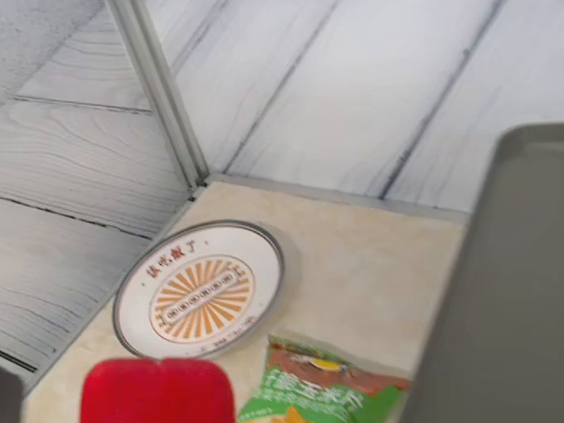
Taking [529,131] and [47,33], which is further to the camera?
[47,33]

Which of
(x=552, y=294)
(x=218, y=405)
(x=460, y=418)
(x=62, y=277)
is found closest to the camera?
(x=218, y=405)

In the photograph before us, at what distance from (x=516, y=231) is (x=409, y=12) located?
322 mm

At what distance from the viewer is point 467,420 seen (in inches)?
8.77

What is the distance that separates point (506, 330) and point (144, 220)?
574mm

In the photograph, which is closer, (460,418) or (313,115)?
(460,418)

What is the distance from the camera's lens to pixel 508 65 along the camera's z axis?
0.545 meters

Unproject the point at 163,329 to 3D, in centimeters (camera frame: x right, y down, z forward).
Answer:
(-12.7, 11.8, 57.8)

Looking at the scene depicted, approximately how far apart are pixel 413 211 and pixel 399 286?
0.106 m

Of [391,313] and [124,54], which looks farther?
[124,54]

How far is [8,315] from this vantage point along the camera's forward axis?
614 millimetres

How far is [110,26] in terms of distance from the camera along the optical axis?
68.2 cm

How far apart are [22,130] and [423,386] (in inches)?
21.07

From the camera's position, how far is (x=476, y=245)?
28.5cm

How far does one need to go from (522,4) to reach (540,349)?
1.126ft

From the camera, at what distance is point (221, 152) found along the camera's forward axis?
2.583 ft

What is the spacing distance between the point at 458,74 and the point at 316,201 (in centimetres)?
18.3

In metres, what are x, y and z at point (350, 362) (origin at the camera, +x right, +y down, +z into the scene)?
(0.053, 0.116, 0.462)

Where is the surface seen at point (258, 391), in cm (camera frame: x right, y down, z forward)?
(-2.0, 14.2, 46.1)

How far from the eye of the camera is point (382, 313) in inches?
21.11

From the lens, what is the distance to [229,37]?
67.4cm

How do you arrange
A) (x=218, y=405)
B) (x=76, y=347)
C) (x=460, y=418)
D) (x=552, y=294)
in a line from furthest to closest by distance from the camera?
(x=76, y=347) > (x=552, y=294) > (x=460, y=418) > (x=218, y=405)

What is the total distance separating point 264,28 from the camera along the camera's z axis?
0.643 m
